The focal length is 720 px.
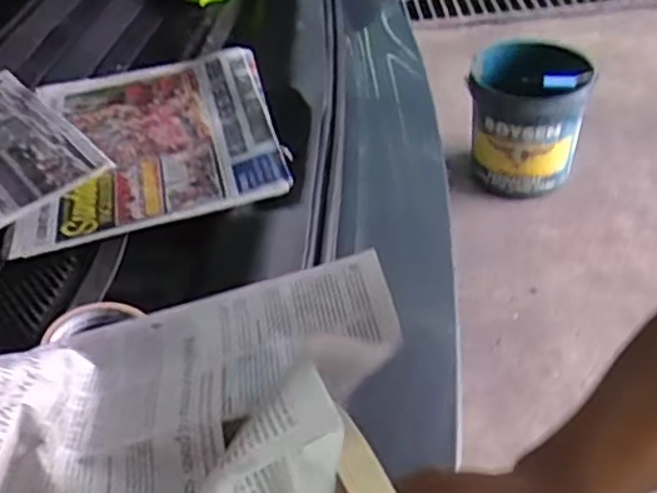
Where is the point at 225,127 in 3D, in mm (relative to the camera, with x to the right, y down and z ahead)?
(-114, -132, 800)

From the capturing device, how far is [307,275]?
0.563 m

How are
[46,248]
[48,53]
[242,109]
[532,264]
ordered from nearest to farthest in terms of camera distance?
[46,248] < [242,109] < [48,53] < [532,264]

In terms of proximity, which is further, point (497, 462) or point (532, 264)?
point (532, 264)

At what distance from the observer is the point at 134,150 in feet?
2.576

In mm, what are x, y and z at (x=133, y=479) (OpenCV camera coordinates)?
(-122, 146, 452)

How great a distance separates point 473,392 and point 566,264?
1.756ft

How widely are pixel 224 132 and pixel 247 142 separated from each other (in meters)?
0.044

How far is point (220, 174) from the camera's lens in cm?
73.9

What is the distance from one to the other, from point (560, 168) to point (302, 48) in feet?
3.097

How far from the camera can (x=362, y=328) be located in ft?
1.674

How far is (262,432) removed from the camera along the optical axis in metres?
0.310

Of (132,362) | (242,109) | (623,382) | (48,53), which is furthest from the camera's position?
(48,53)

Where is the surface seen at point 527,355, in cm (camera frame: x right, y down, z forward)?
(43.3, 23.8, 156.6)

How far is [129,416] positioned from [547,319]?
133.6cm

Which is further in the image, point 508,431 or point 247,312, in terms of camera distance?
point 508,431

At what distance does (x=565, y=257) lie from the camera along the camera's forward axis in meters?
1.841

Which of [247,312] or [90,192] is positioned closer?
[247,312]

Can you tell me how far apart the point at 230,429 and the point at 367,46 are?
1167 mm

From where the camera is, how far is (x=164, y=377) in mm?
518

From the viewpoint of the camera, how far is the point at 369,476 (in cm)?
32.3

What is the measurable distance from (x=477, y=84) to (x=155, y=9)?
1040 millimetres

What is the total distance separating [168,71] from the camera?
0.918 meters
